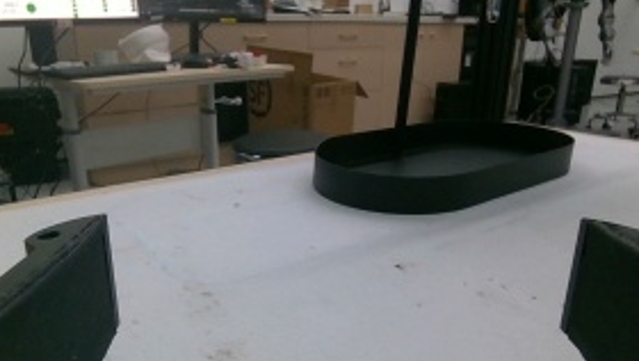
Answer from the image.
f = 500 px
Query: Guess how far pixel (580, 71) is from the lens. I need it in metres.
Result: 2.888 m.
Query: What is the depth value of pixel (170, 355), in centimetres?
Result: 21.5 cm.
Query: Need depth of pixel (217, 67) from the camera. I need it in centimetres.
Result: 160.2 cm.
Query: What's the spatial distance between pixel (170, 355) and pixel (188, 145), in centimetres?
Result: 167.7 cm.
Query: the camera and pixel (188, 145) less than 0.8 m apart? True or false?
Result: False.
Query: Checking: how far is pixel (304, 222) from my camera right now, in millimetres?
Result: 388 mm.
